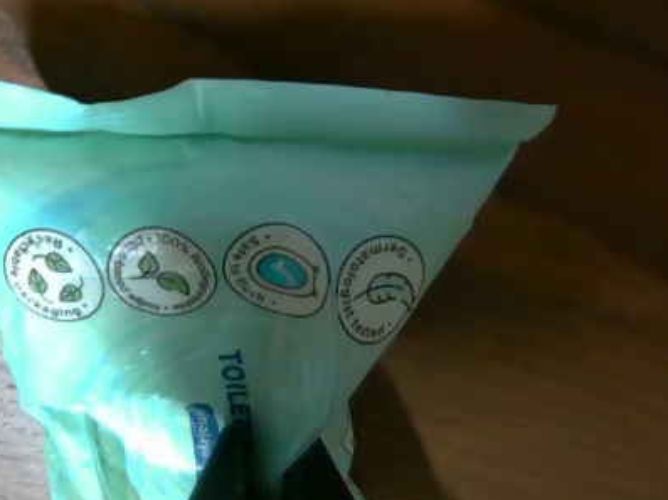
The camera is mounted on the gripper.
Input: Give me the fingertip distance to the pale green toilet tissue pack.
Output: around 43 millimetres
